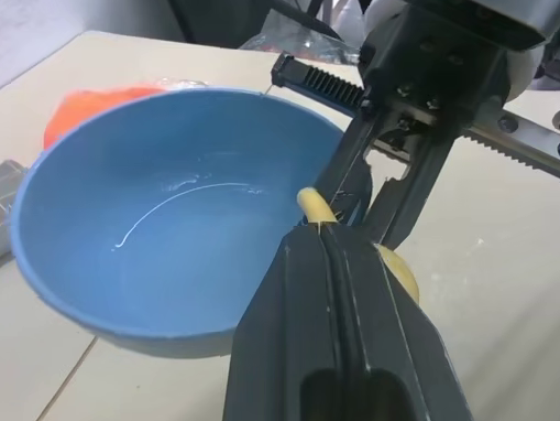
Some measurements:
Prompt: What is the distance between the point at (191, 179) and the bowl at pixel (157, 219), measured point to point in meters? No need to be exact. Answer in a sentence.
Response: distance from the point at (191, 179) to the bowl at pixel (157, 219) is roughly 0.03 m

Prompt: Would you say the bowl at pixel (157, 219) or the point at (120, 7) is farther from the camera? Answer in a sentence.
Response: Looking at the bowl at pixel (157, 219) and the point at (120, 7), the one further back is the point at (120, 7).

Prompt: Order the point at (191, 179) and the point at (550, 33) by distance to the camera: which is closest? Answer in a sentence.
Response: The point at (191, 179) and the point at (550, 33) differ in depth, and the closer of them is the point at (550, 33).

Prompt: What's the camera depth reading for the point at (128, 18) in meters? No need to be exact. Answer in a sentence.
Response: Looking through the camera, the point at (128, 18) is about 0.87 m away.

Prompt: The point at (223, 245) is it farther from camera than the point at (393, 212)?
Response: Yes.

